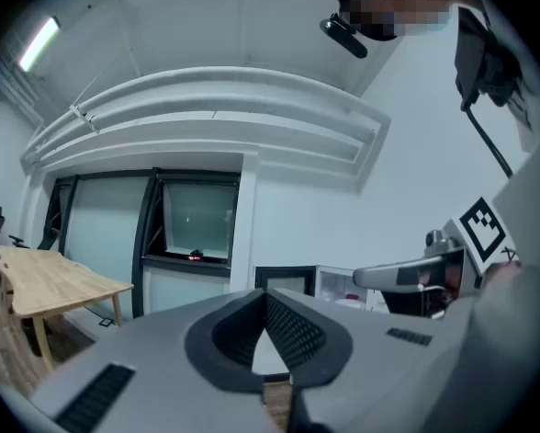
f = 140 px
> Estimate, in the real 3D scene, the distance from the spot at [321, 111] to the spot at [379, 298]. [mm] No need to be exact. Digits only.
1112
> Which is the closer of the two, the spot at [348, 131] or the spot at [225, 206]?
spot at [348, 131]
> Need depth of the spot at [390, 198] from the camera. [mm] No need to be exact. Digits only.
817
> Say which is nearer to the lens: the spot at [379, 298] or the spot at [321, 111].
spot at [379, 298]
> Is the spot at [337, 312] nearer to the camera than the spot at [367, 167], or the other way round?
spot at [337, 312]
